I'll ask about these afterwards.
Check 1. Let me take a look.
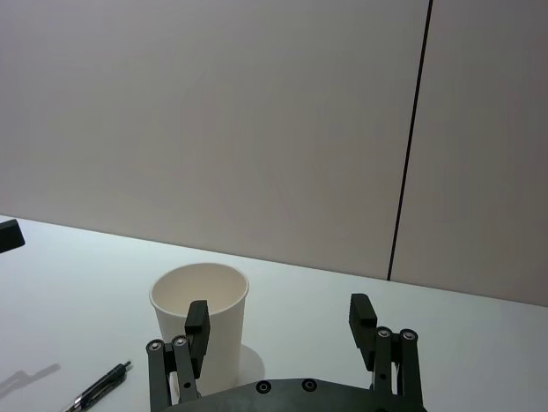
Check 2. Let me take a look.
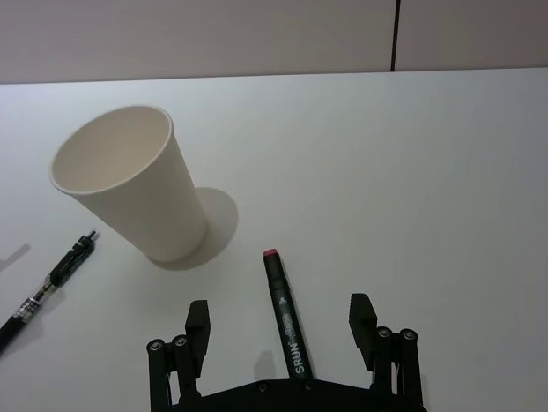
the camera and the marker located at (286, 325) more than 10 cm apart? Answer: yes
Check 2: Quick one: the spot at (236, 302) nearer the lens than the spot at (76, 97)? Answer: yes
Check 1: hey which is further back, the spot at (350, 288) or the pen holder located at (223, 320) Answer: The more distant is the spot at (350, 288).
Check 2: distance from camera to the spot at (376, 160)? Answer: Estimated at 34.2 cm.
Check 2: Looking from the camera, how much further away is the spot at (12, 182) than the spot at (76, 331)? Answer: The spot at (12, 182) sits 13.5 cm further back.
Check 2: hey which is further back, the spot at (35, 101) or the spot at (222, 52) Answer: The spot at (35, 101), I'd say.
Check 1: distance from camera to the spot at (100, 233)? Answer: Roughly 65.1 cm.
